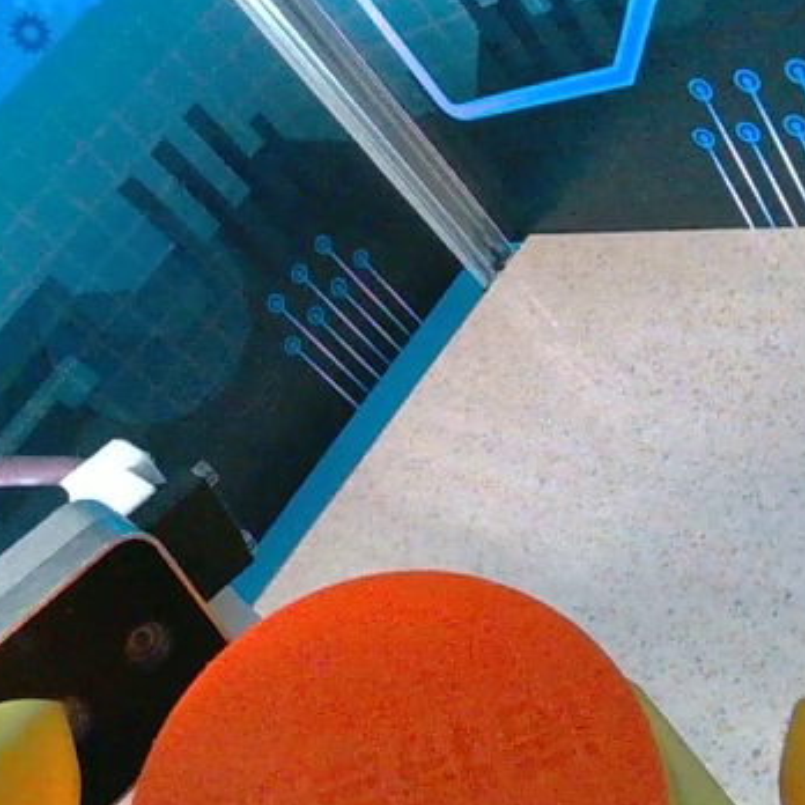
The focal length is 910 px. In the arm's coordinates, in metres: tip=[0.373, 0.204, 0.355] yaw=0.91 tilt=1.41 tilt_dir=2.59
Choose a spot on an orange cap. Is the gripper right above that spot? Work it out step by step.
Orange cap: pixel (417, 764)
Spot straight below the gripper: (426, 745)
Offset right in the picture ≈ 0.005 m
Offset up in the picture ≈ -0.009 m
Picture right, in the arm's axes = (cos(yaw), sin(yaw)) = (cos(0.91), sin(0.91)) = (0.614, 0.790)
Picture up, in the arm's axes = (-sin(yaw), cos(yaw)) = (-0.790, 0.614)
Move = offset right * picture right + offset up * picture up = 0.005 * (0.614, 0.790) + (-0.009) * (-0.790, 0.614) = (0.010, -0.002) m
Goal = tip + move = (0.373, 0.204) + (0.010, -0.002) = (0.383, 0.202) m
Distance to move = sqrt(0.010^2 + (-0.002)^2) = 0.010 m
Lined up (within 0.02 m)? 0.010 < 0.02, so yes
